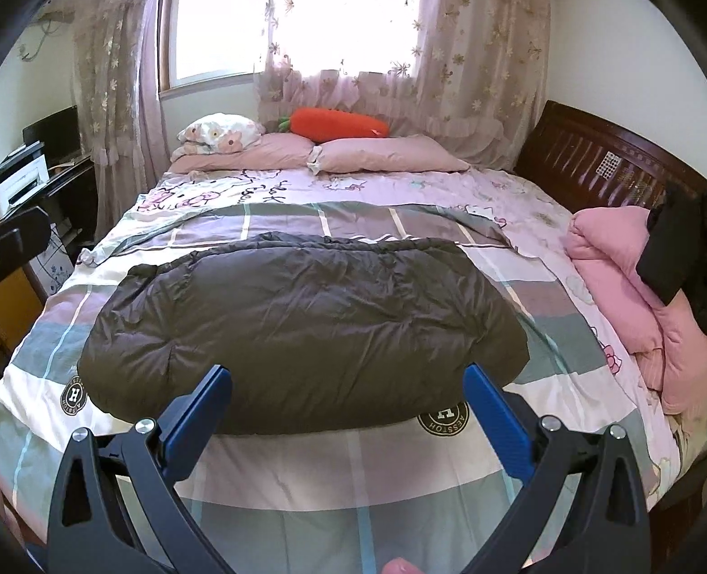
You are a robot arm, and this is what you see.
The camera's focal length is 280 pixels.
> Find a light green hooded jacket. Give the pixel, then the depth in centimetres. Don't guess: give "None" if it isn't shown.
None
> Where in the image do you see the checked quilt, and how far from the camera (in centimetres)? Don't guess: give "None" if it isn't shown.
(354, 471), 28.2 cm
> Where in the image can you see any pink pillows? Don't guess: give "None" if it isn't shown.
(386, 158)
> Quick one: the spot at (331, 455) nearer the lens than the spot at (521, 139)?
yes
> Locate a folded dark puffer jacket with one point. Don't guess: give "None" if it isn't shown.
(304, 327)
